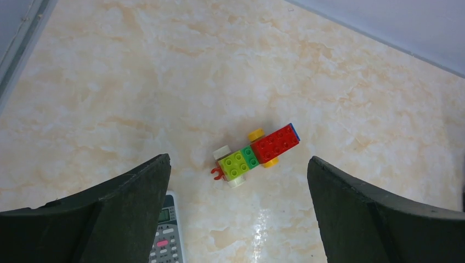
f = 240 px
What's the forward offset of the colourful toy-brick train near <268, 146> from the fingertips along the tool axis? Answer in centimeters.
11
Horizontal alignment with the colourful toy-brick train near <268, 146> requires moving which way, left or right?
right
